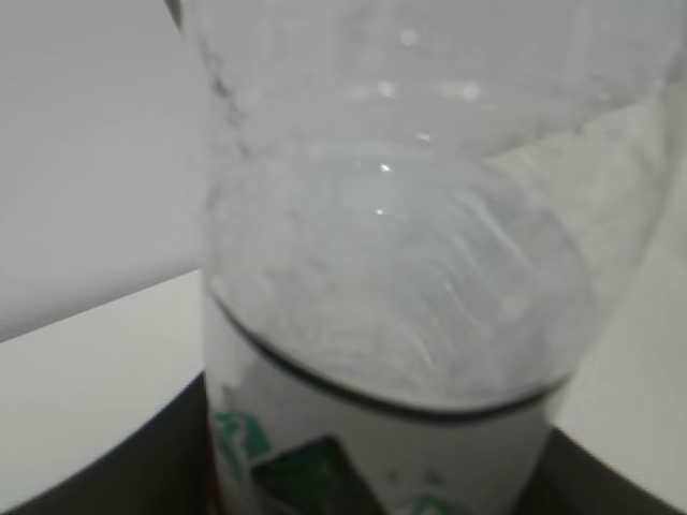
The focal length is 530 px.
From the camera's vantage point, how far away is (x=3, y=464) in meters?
0.295

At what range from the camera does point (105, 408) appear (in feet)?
1.008

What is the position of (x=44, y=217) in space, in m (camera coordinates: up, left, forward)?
(0.015, 0.195, 0.347)

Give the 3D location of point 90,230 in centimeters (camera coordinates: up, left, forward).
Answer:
(0.7, 17.2, 36.2)

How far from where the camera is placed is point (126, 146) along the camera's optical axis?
33.2 cm

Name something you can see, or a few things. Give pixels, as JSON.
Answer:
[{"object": "bottle", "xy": [397, 268]}]

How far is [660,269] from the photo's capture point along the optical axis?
10.96 inches

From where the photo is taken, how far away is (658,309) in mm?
261

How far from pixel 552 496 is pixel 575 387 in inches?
7.48

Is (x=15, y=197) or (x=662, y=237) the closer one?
(x=662, y=237)

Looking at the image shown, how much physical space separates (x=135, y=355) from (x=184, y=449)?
0.280 metres

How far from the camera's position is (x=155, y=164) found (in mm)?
344

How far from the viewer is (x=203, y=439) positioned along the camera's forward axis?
0.086 meters

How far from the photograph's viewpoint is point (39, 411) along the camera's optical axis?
0.319 m

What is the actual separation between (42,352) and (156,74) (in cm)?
20.3

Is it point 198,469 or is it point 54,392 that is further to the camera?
point 54,392

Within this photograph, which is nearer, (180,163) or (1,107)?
(1,107)

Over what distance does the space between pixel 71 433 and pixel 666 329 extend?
31.5 centimetres
